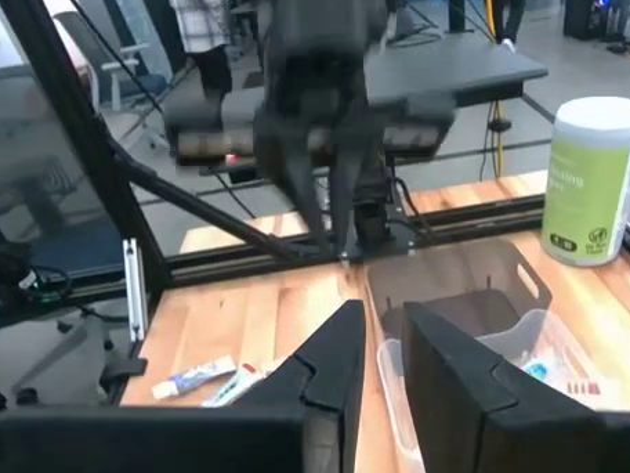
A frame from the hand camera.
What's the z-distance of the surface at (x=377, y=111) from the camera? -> Close to 0.295 metres.
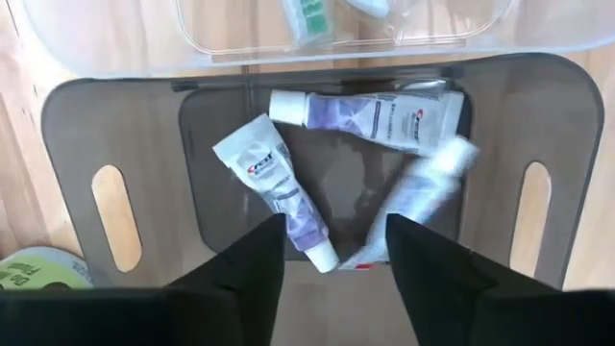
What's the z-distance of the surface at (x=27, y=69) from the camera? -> Close to 0.199 metres.
